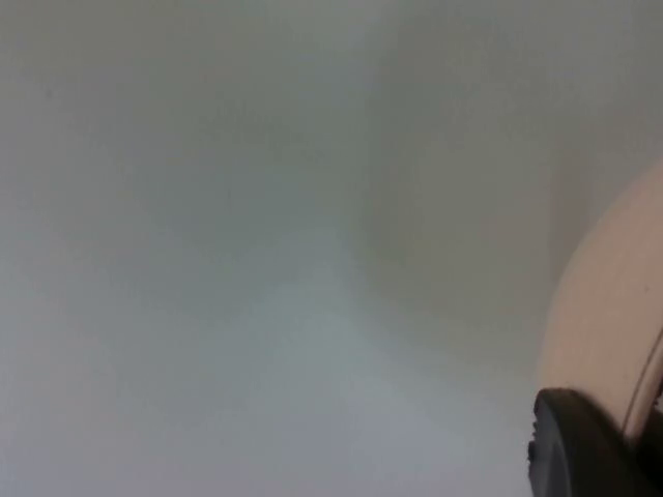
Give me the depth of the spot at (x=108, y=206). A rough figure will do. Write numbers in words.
eighteen centimetres
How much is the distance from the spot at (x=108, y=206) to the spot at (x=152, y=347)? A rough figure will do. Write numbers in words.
four centimetres
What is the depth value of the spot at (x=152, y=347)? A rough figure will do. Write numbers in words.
nineteen centimetres
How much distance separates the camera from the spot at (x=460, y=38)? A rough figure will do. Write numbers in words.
nineteen centimetres
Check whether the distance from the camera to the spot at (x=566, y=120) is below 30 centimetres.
yes
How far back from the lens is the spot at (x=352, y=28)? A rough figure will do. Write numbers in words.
eighteen centimetres
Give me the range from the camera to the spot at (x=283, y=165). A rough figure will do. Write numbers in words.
nineteen centimetres
